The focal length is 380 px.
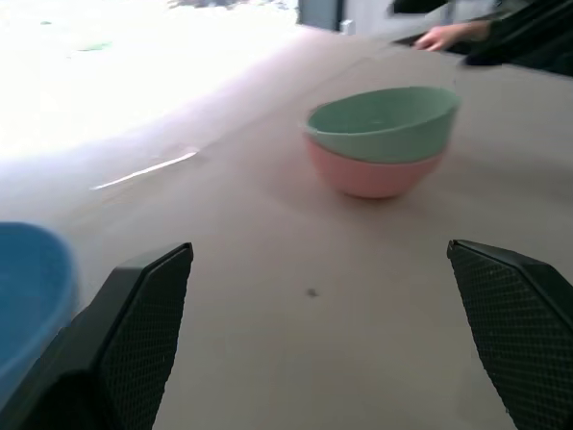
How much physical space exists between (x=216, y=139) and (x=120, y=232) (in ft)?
0.557

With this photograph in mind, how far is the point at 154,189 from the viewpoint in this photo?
1.160ft

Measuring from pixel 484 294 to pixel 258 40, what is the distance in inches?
29.73

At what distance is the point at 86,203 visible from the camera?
1.112 ft

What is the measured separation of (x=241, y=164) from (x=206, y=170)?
3.6 centimetres

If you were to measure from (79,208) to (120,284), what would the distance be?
0.995 ft

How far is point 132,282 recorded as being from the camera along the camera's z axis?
7.2 centimetres

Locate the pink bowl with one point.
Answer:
(369, 176)

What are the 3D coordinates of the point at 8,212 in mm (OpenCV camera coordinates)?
(-245, -3, 332)

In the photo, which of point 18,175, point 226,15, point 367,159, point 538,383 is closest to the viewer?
point 538,383

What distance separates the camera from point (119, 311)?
0.065 metres

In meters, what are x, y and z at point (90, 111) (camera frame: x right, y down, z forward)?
(-0.257, -0.137, 0.498)

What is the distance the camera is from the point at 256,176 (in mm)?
370

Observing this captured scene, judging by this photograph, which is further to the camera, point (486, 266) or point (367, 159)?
point (367, 159)

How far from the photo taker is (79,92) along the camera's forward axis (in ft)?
1.796

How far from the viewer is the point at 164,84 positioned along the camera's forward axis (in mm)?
567

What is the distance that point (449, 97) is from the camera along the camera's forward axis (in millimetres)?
308

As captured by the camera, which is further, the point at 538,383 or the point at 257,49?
the point at 257,49
